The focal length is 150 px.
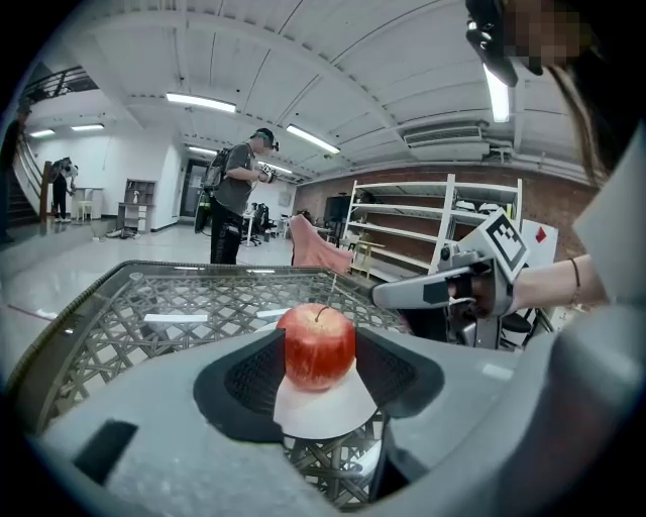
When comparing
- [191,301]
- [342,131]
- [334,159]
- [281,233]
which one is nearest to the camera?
[191,301]

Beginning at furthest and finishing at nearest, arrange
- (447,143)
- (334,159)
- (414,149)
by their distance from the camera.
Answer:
(334,159)
(414,149)
(447,143)

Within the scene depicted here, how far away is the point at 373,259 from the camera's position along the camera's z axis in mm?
3598

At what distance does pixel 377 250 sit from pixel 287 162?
461.7cm

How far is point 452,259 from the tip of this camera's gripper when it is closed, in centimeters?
16.3

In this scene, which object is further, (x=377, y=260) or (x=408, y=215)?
(x=377, y=260)

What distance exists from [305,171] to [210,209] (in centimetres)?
504.8

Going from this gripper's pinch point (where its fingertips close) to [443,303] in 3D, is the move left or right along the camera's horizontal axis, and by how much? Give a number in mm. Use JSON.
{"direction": "right", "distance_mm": 103}

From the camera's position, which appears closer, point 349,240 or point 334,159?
point 349,240

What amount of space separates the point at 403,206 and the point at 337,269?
1800 millimetres

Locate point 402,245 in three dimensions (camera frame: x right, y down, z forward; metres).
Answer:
(1.682, -0.198, 3.027)

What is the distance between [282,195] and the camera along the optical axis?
18.180 feet

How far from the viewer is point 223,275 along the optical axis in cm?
34.3

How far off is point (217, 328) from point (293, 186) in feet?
20.625

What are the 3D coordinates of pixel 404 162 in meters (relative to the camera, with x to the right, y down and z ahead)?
(1.875, -2.159, 2.961)

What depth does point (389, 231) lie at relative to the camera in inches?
108.74

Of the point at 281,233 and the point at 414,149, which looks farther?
the point at 281,233

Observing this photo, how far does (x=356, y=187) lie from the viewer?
3.372 meters

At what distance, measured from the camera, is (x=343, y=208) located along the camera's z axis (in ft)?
14.054

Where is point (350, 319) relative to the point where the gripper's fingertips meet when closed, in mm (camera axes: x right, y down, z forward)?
(47, 76, 179)

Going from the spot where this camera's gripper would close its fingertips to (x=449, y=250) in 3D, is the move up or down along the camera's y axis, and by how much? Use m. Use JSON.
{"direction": "up", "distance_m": 0.059}

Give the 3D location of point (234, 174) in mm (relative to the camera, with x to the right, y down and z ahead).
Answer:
(-743, -681, 1086)

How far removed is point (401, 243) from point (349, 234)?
1.186 meters

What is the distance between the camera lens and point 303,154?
171.25 inches

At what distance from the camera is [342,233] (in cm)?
435.3

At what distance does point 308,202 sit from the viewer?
231.68 inches

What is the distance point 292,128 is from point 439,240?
3.229 m
